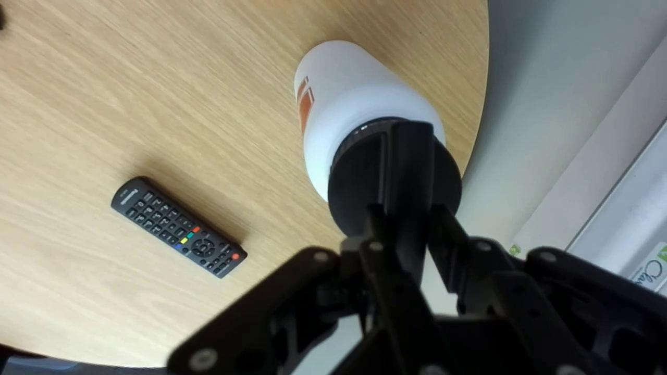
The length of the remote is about 155 millimetres.
